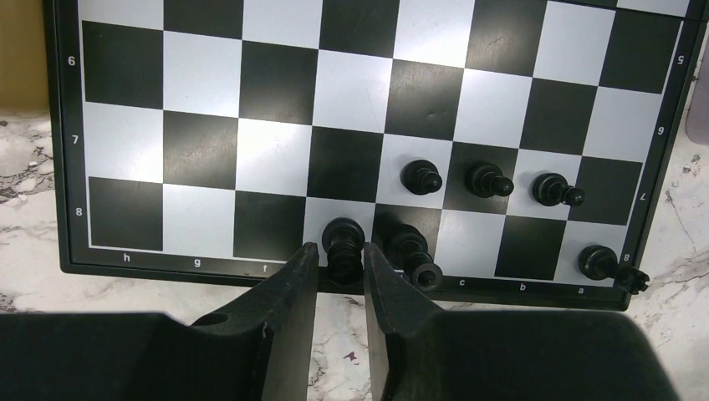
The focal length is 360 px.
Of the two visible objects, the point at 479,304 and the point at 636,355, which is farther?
the point at 479,304

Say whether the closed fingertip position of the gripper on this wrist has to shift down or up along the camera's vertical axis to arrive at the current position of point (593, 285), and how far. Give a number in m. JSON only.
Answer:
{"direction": "down", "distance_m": 0.022}

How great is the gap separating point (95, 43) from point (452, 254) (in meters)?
0.179

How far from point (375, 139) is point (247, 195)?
6.3cm

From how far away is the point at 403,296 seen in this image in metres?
0.089

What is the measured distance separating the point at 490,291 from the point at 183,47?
0.178 metres

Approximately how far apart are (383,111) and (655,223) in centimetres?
16.6

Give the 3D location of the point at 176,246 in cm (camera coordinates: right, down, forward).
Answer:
(-8.3, 1.9, 16.5)

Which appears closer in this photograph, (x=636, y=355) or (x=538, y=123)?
(x=636, y=355)

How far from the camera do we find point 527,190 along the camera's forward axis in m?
0.170

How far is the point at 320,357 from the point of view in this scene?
20.0 centimetres

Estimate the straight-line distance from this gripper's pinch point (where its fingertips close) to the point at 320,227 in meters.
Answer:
0.022

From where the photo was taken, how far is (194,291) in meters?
0.187

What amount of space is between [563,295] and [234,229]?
0.544 feet

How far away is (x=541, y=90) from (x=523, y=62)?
1.5 centimetres

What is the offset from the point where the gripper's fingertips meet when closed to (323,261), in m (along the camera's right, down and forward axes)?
(-0.009, 0.008, 0.024)

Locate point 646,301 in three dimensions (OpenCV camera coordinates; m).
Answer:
(0.167, 0.056, 0.207)

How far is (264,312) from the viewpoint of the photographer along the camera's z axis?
0.078 m

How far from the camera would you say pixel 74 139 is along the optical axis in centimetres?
15.2

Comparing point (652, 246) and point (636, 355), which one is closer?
point (636, 355)

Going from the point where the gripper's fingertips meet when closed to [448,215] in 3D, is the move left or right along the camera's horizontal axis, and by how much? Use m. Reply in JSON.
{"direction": "right", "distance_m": 0.050}

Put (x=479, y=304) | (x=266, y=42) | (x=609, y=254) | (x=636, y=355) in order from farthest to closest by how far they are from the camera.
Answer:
(x=479, y=304) → (x=609, y=254) → (x=266, y=42) → (x=636, y=355)

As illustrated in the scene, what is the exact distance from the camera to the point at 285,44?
0.491 ft

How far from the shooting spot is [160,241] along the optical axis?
0.164 m

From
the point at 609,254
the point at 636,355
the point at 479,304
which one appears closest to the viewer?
the point at 636,355

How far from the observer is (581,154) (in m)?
0.169

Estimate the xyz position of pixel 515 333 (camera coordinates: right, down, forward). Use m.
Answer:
(0.015, 0.012, 0.033)
